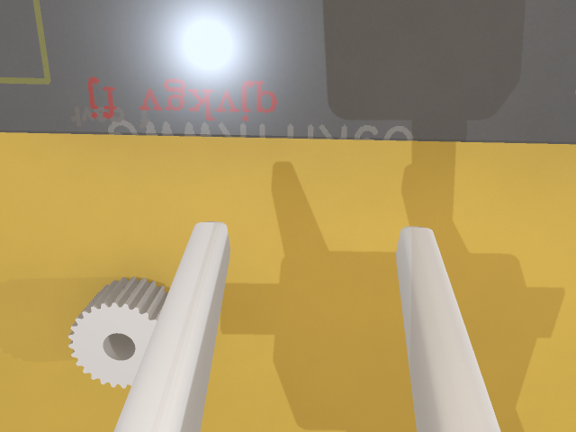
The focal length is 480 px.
Prompt: Depth estimate for pixel (169, 111), please. Answer in inches. Roughly is fine.
Response: 5

Prompt: which is nearer, pixel (408, 29) or pixel (95, 174)
Response: pixel (408, 29)

Prompt: Give the depth of the gear at (112, 315) relative to the camera. Answer in inches. Roughly is fine.
Response: 7

Prompt: What's the depth of pixel (141, 225) in this frame (inches)? Roughly is fine.
Response: 7

Prompt: So how far is pixel (401, 206) from the gear at (112, 315) (inches)? Roughly is fine.
Response: 4

Prompt: How far away from the viewer does pixel (319, 227) sit (inches)? Roughly is fine.
Response: 7

Prompt: Is pixel (401, 206) out past 3 inches from the camera?
Response: Yes

